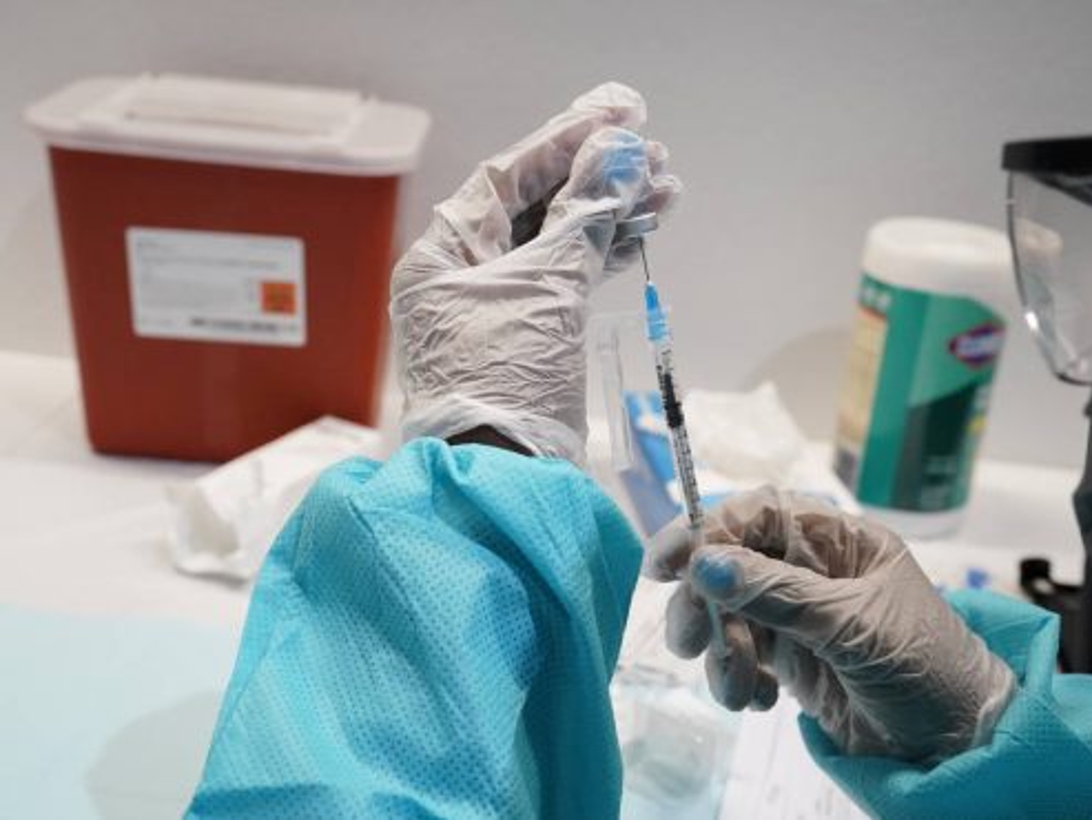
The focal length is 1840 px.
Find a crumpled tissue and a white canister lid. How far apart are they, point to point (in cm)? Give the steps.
Crumpled tissue: at (255, 497), depth: about 109.0 cm
White canister lid: at (233, 123), depth: about 112.0 cm
Offset in the image plane: about 22.7 cm
Depth offset = 112.0 - 109.0 = 3.0 cm
Total distance = sqrt(offset in the image plane^2 + depth offset^2) = sqrt(22.7^2 + 3.0^2) = 22.9 cm
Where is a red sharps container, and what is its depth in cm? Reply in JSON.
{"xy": [222, 253], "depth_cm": 113.0}
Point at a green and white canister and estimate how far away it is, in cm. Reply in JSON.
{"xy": [922, 369], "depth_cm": 118.2}
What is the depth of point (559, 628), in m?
0.81
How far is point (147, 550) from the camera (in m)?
1.11
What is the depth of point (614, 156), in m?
0.85
